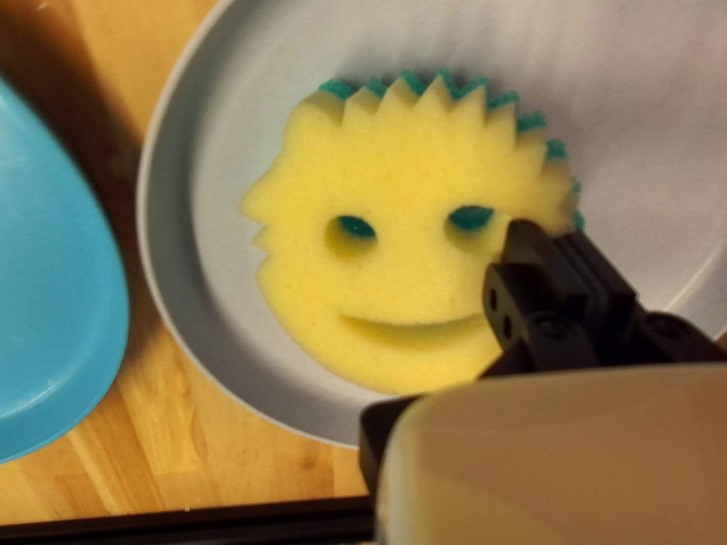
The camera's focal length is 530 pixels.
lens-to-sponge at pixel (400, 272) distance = 164 mm
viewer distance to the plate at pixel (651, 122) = 205 mm
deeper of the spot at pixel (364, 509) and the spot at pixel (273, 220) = the spot at pixel (364, 509)
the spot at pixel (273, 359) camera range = 253 mm
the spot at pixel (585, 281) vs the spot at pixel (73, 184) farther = the spot at pixel (73, 184)
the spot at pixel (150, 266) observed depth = 186 mm
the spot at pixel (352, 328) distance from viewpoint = 176 mm
